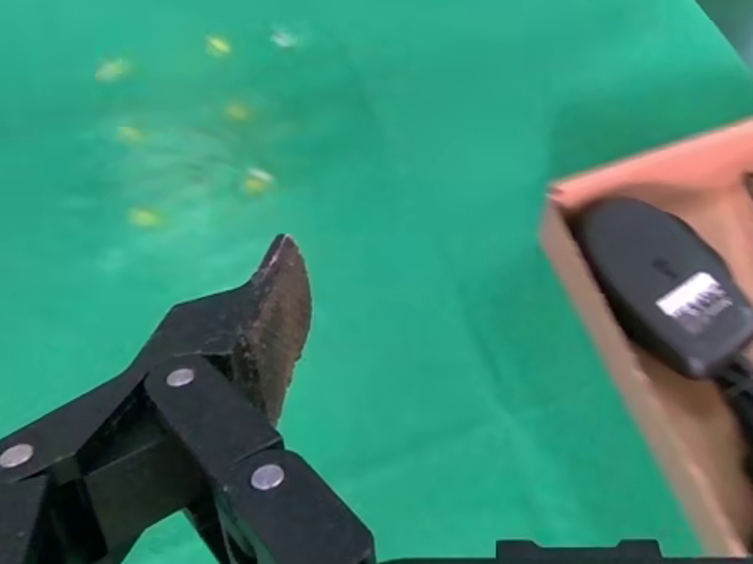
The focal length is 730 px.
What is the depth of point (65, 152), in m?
0.429
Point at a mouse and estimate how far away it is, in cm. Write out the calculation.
Position in the image: (663, 282)
Opposite edges: (616, 198), (720, 371)
Size in the image = sqrt((720 - 616)^2 + (371 - 198)^2) = 202 px
Real size: about 10.0 cm
Distance from the camera = focal length * real size / size in the image = 730 * 10.0 / 202 = 36.1 cm
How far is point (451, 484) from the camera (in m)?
0.338
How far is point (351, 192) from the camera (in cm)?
42.8
